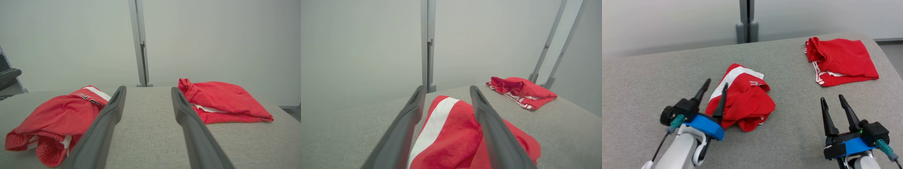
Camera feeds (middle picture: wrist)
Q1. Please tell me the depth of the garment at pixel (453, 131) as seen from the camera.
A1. around 176 millimeters

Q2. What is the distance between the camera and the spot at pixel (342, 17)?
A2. around 393 millimeters

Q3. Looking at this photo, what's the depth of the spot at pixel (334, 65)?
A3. around 444 millimeters

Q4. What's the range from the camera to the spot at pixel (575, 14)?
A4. around 791 millimeters

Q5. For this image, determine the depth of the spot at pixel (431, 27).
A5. around 545 millimeters

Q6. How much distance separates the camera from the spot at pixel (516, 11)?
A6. around 705 millimeters

